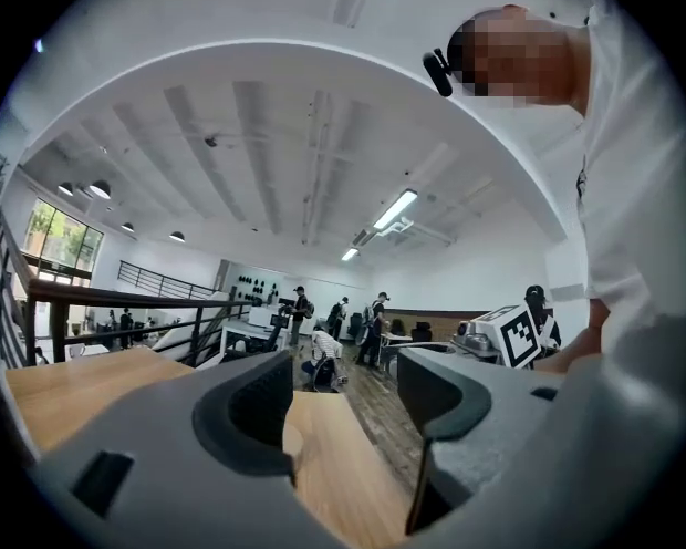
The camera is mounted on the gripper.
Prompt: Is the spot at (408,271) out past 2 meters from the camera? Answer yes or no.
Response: Yes.

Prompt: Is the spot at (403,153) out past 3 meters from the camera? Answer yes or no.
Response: No.

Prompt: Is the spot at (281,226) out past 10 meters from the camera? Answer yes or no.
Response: No.

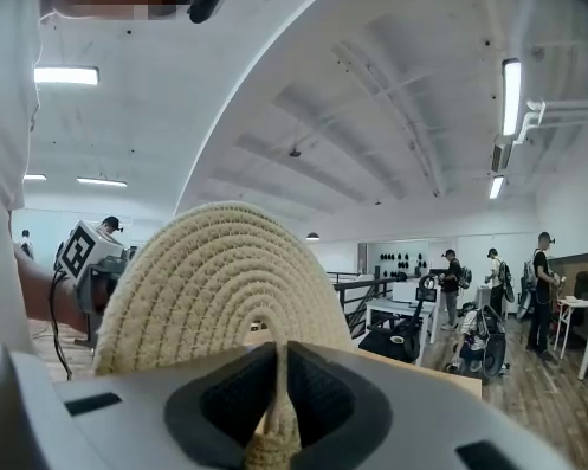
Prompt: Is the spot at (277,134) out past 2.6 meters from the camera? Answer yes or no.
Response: Yes.

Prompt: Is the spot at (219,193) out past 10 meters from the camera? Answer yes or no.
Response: No.

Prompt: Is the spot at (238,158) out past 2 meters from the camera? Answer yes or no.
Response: Yes.

